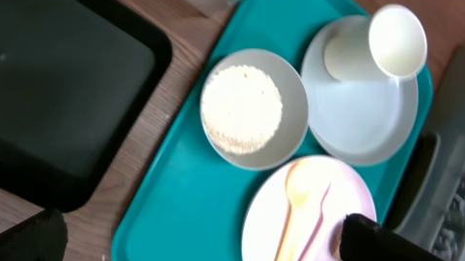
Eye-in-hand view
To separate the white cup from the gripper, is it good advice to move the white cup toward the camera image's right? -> Yes
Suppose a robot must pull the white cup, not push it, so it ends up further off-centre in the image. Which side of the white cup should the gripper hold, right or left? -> Right
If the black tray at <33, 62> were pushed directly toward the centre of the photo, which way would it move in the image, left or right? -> Right
